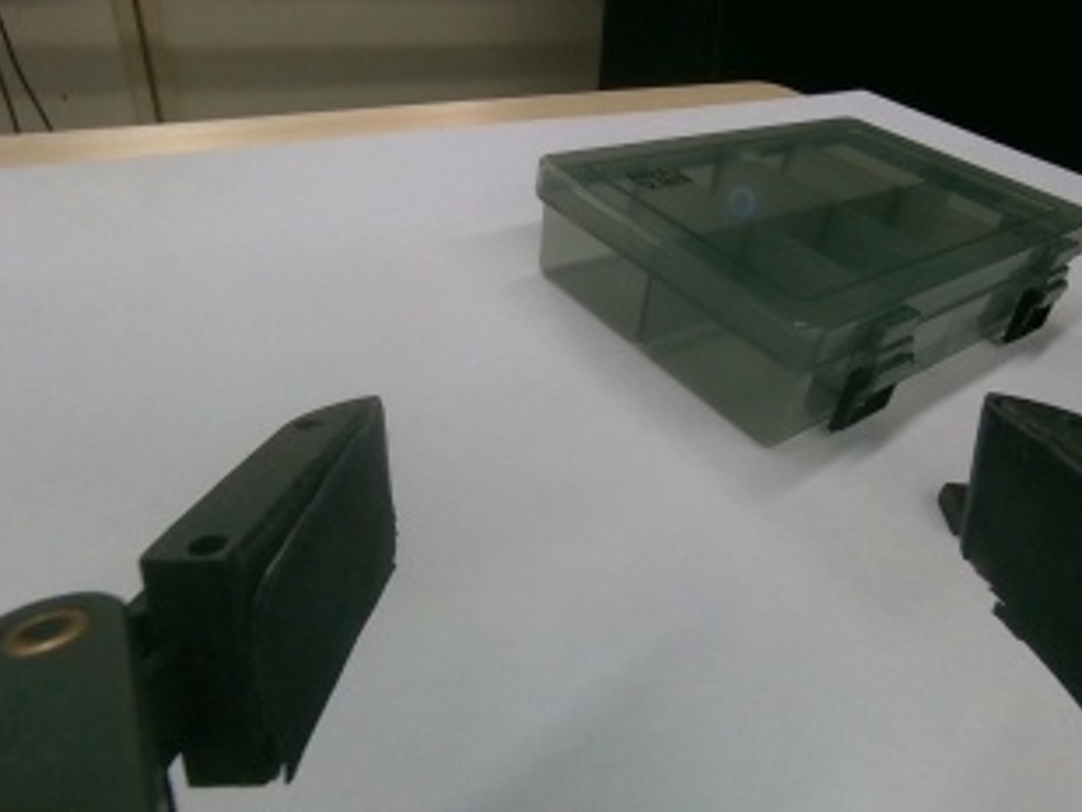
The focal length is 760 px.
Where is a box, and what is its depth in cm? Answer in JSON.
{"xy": [807, 257], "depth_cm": 24.9}
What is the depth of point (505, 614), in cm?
17.4
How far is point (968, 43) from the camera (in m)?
0.993
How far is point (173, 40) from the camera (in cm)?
127.1
